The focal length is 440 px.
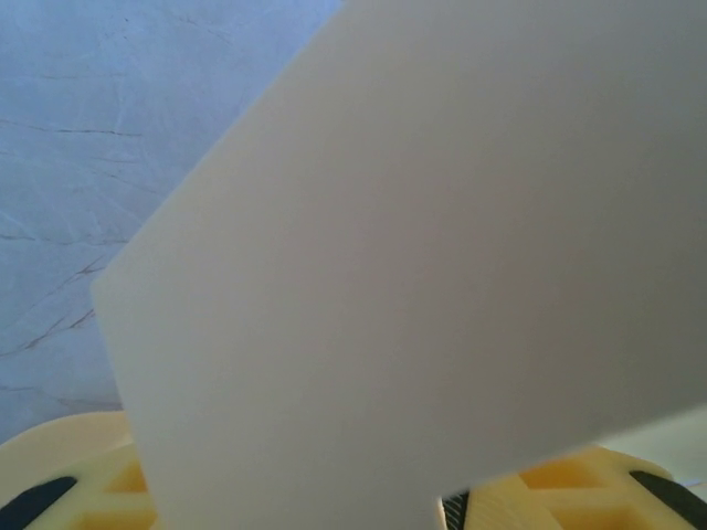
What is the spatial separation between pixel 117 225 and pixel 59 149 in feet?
0.07

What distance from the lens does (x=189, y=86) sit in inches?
4.39

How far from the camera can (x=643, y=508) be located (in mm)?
54

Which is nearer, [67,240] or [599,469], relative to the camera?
[599,469]

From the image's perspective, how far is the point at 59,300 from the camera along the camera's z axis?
9.4 cm

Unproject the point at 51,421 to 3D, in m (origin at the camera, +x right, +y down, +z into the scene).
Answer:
(-0.064, 0.033, 0.092)

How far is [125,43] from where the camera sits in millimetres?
103

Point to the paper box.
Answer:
(420, 254)

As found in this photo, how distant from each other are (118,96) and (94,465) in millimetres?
81

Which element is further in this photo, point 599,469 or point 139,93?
point 139,93

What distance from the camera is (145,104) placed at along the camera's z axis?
0.10 metres

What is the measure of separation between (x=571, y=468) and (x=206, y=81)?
0.12 meters

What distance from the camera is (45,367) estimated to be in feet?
0.30

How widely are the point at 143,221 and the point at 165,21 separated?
5.1 cm

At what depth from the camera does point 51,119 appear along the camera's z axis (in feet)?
0.31

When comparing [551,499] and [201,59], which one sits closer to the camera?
[551,499]

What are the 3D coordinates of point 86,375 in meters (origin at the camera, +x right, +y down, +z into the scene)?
(-0.059, 0.025, 0.097)

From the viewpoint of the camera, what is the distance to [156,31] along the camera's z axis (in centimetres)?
10.7
